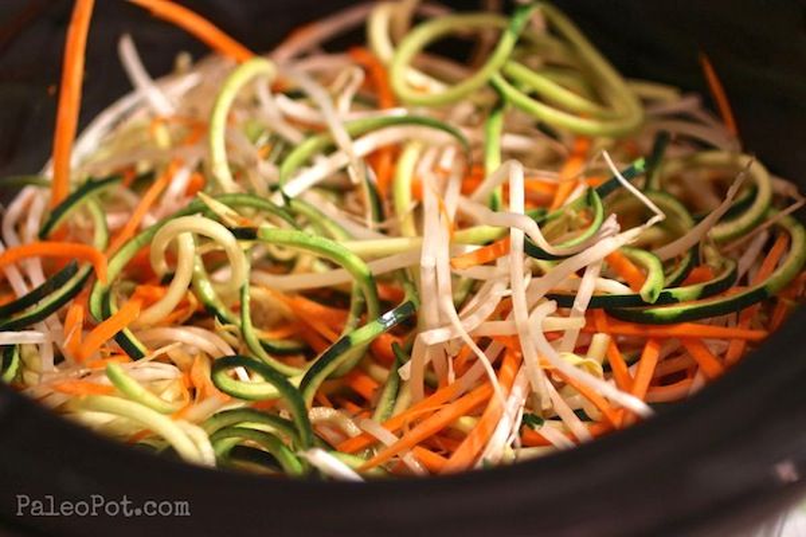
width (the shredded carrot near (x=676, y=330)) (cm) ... 0.4
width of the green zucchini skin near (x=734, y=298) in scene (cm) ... 0.5
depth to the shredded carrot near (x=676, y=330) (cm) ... 45.0
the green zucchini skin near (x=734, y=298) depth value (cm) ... 44.9
